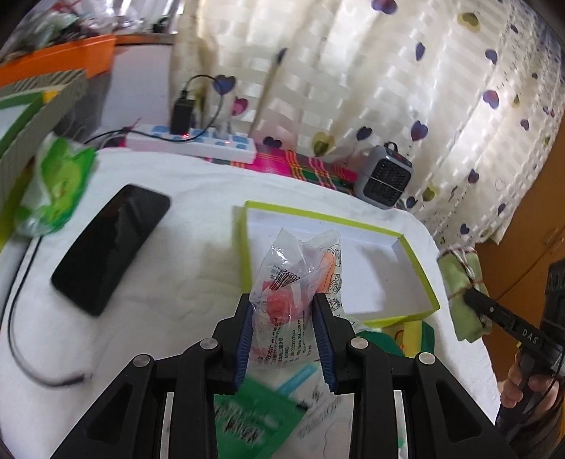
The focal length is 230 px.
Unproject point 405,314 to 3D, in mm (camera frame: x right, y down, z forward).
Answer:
(174, 119, 272)

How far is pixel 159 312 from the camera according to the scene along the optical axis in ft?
0.563

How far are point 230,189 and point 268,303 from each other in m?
0.250

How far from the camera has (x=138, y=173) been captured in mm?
275

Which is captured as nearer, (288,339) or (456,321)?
(288,339)

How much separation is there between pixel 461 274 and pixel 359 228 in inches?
6.69

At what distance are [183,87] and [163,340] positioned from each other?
1.451ft

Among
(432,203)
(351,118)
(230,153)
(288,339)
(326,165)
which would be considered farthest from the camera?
(432,203)

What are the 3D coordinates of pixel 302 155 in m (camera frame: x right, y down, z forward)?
(0.051, -0.188, 0.550)

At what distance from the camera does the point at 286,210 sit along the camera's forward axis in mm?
285

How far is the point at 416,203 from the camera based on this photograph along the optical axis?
701 millimetres

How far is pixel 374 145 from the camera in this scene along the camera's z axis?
53.1cm

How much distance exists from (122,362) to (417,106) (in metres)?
0.732

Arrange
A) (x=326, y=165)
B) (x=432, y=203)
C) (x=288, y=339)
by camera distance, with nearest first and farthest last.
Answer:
(x=288, y=339), (x=326, y=165), (x=432, y=203)

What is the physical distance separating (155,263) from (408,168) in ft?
1.626

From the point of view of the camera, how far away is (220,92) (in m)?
0.376

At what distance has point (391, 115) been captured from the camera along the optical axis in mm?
466

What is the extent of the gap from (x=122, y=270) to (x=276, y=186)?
27.4cm

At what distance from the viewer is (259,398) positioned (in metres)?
0.121

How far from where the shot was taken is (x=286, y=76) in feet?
1.240

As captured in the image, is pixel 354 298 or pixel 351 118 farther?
pixel 351 118

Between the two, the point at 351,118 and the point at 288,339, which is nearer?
the point at 288,339

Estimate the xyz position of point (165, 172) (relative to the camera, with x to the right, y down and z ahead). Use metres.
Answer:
(-0.174, -0.087, 0.301)
